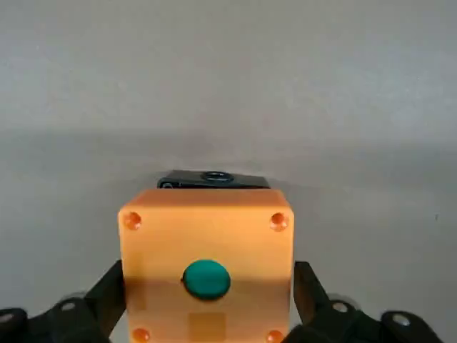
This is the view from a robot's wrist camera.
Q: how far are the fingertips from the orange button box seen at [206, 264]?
Around 3.6 centimetres to the orange button box seen at [206, 264].
